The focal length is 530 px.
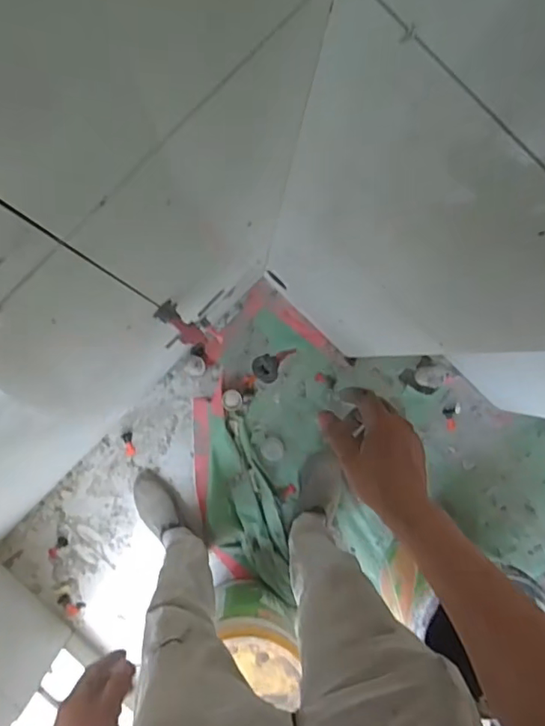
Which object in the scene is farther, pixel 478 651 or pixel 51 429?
pixel 51 429

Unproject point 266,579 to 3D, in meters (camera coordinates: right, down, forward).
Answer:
(-0.017, 0.565, 1.376)

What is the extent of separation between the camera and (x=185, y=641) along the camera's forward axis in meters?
0.830

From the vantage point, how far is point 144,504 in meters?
1.362

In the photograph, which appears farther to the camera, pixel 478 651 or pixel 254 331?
pixel 254 331

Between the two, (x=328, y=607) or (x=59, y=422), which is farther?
(x=59, y=422)

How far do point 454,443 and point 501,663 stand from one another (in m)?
1.084

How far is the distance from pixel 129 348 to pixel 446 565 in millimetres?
1070

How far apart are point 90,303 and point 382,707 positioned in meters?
1.090

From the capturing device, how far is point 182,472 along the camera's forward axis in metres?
1.410

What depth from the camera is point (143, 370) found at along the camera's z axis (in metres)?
1.385

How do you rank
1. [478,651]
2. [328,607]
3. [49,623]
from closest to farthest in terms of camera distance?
[478,651] < [328,607] < [49,623]

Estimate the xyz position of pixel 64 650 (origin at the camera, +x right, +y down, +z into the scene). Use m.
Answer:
(-0.521, 0.722, 1.323)

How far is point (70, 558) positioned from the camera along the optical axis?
1394 mm

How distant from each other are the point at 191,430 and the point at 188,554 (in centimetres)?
34.8

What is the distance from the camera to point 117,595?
4.633 ft

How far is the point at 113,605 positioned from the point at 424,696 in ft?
3.387

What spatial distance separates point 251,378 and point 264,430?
145 mm

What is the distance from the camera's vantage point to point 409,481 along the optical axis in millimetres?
525

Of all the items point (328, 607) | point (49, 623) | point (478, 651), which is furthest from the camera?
point (49, 623)

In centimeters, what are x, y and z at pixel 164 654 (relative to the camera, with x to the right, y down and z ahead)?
(-16.5, 44.4, 80.3)

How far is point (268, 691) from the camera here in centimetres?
109.7

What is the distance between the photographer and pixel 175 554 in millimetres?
1229
